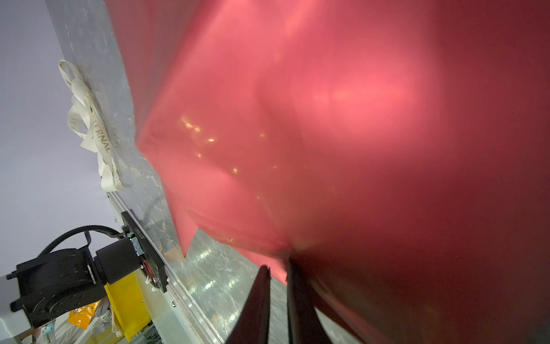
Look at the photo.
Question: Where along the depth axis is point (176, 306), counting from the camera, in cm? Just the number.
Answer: 32.6

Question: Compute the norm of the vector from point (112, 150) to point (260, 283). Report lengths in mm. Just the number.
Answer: 387

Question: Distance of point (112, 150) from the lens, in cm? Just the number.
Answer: 33.4

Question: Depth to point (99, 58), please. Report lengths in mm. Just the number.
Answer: 224

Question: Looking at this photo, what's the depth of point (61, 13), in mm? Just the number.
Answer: 304

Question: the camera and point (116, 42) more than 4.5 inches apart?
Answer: Yes

